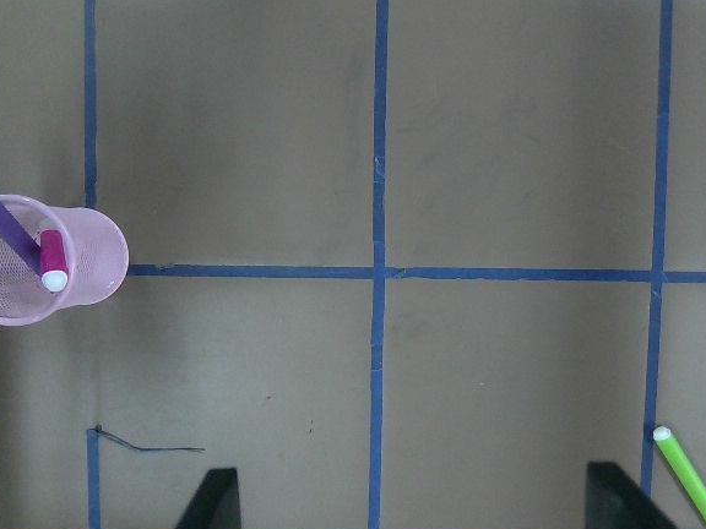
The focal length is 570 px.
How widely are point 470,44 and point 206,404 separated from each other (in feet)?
1.247

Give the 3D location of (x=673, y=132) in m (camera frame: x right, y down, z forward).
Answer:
(0.271, -0.111, 0.476)

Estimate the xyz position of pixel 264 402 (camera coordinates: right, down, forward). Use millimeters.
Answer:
(-77, 120, 495)

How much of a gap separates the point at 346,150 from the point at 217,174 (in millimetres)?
111

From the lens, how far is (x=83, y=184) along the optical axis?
48.9 cm

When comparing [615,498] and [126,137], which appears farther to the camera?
[126,137]

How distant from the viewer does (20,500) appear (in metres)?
0.504

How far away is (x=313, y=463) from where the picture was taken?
1.631 ft

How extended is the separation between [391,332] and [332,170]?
14.7 cm

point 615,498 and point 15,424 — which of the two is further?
point 15,424

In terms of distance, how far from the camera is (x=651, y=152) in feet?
1.567

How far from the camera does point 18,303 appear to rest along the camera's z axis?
433 millimetres

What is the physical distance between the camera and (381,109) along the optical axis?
1.579 feet

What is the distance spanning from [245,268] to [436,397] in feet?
0.653

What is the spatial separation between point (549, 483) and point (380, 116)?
1.149 feet

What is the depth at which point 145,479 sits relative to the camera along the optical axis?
1.644 ft

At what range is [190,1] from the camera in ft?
1.575

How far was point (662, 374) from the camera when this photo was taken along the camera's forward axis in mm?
486

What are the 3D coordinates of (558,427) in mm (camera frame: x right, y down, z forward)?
(179, 143, 491)

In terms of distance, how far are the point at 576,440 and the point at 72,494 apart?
44.5 centimetres
